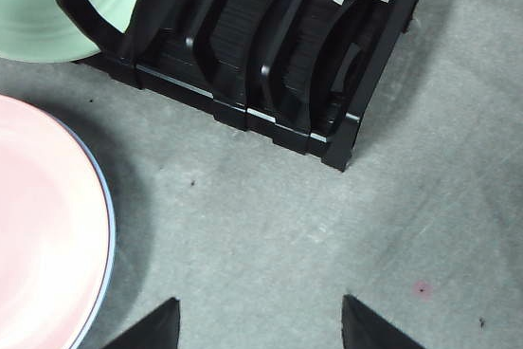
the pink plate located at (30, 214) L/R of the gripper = Left.
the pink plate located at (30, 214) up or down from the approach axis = Down.
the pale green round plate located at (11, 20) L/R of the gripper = Left.
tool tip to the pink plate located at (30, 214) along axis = 16.3 cm.
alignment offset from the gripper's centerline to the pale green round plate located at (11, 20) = Left: 14.7 cm and up: 8.4 cm.
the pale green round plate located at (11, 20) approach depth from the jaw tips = 17.4 cm.
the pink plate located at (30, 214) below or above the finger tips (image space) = Above.
